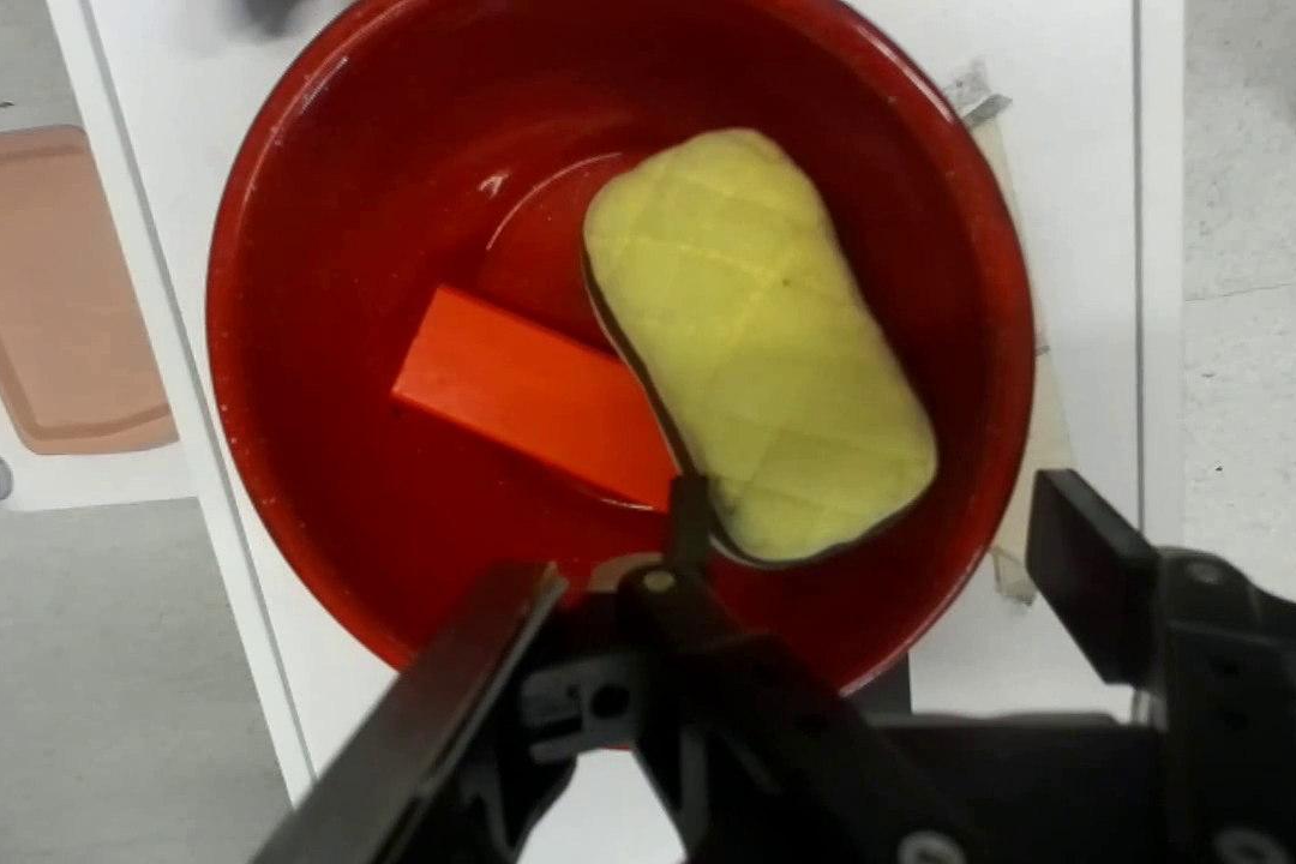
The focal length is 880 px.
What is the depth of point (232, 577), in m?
0.25
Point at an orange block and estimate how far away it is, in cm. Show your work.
Position in the image: (498, 373)
Endpoints: (526, 454), (576, 341)
Apparent size = √((576 − 526)² + (454 − 341)²) = 124 px
Physical size ≈ 2.8 cm
Distance = focal length × physical size ÷ apparent size = 880 × 2.8 ÷ 124 = 19.9 cm
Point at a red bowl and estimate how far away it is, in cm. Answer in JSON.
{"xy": [461, 112], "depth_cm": 18.6}
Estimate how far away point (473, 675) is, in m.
0.10
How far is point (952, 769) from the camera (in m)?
0.09
